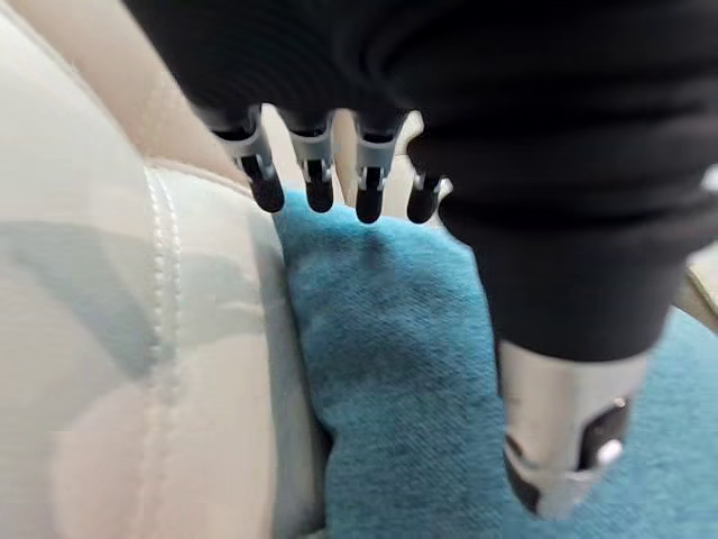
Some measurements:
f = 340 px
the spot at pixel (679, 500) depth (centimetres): 9.8
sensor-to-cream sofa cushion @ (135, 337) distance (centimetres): 8.9
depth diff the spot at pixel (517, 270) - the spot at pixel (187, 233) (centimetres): -6.8
